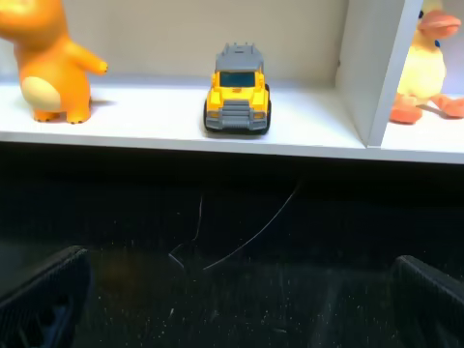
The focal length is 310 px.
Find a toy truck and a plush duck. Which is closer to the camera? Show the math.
Toy truck: pixel (237, 104), depth ~ 27.4 cm
Plush duck: pixel (424, 72), depth ~ 31.7 cm
Compare the depths: 27.4 < 31.7
Answer: toy truck
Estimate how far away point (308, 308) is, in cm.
24.8
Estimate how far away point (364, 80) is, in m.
0.297
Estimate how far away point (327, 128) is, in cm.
31.6
